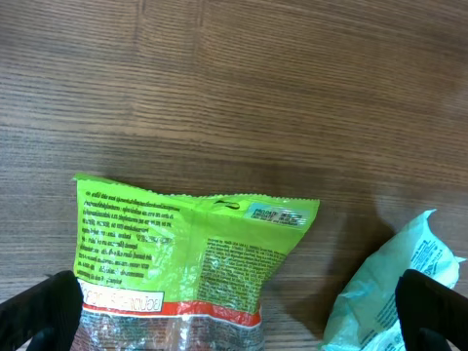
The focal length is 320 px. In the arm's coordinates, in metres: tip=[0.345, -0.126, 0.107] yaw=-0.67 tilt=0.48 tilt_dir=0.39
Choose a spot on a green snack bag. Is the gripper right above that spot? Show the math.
Green snack bag: pixel (179, 253)
Where the gripper would land: (200, 228)
Offset right in the picture ≈ -0.011 m
Offset up in the picture ≈ -0.014 m
Picture right, in the arm's axes = (cos(yaw), sin(yaw)) = (cos(-0.67), sin(-0.67)) = (0.784, -0.621)
Picture up, in the arm's axes = (-sin(yaw), cos(yaw)) = (0.621, 0.784)
Move = offset right × picture right + offset up × picture up = -0.011 × (0.784, -0.621) + (-0.014) × (0.621, 0.784) = (-0.017, -0.004) m
New position = tip + move = (0.345, -0.126) + (-0.017, -0.004) = (0.328, -0.130) m
Distance to move = √((-0.017)² + (-0.004)²) = 0.017 m
Lined up (within 0.02 m)? 0.017 < 0.02, so yes
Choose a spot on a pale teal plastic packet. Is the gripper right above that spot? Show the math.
Pale teal plastic packet: pixel (364, 325)
Where the gripper would land: (200, 228)
Offset right in the picture ≈ 0.111 m
Offset up in the picture ≈ -0.071 m
Picture right, in the arm's axes = (cos(yaw), sin(yaw)) = (cos(-0.67), sin(-0.67)) = (0.784, -0.621)
Picture up, in the arm's axes = (-sin(yaw), cos(yaw)) = (0.621, 0.784)
Move = offset right × picture right + offset up × picture up = 0.111 × (0.784, -0.621) + (-0.071) × (0.621, 0.784) = (0.043, -0.125) m
New position = tip + move = (0.345, -0.126) + (0.043, -0.125) = (0.388, -0.251) m
Distance to move = √(0.043² + (-0.125)²) = 0.132 m
Lined up (within 0.02 m)? 0.132 ≥ 0.02, so no
